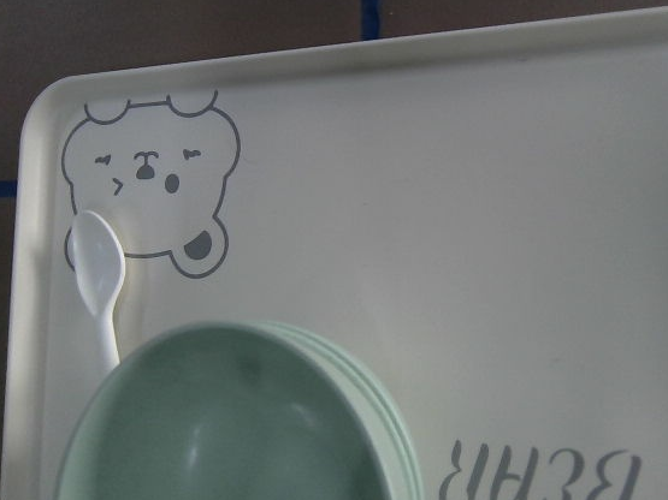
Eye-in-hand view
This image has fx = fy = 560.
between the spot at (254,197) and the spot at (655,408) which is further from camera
The spot at (254,197), it's more distant.
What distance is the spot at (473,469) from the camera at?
I'd say 24.4 cm.
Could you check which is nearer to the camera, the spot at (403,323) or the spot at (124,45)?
The spot at (403,323) is in front.
